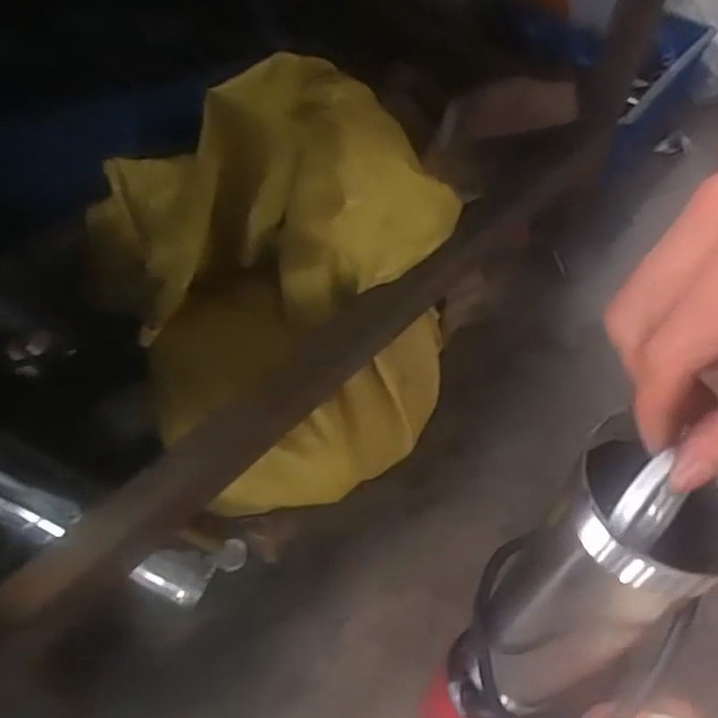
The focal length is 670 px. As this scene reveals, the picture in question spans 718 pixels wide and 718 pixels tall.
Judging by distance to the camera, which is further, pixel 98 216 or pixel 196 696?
pixel 98 216

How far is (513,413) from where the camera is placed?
0.81 meters

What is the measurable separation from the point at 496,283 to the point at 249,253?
0.992 feet

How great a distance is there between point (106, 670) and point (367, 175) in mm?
493

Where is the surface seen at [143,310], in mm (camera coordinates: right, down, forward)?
(-253, -57, 782)

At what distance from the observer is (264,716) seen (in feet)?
1.99

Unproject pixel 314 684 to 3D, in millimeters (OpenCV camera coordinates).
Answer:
(-41, 303, 621)

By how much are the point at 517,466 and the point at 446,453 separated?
0.275 ft

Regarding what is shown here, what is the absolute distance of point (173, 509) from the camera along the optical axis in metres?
0.53

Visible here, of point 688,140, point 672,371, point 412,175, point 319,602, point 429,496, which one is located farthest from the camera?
point 688,140

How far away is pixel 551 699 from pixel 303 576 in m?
0.31

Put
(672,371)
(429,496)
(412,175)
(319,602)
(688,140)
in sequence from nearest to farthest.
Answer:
(672,371)
(412,175)
(319,602)
(429,496)
(688,140)

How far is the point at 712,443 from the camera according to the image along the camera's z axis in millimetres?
230

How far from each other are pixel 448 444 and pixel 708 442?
0.56 meters

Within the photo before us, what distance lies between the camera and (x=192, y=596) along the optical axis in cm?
62.2

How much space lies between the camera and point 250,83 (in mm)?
636

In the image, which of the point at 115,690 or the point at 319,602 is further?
the point at 319,602

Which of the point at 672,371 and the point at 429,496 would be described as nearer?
the point at 672,371

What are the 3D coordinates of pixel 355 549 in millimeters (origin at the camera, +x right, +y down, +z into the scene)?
(-3, 196, 685)

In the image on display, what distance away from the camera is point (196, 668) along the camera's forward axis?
611 mm

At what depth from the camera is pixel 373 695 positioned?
62.0cm

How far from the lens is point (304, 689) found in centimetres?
61.9

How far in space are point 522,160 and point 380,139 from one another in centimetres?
29.9
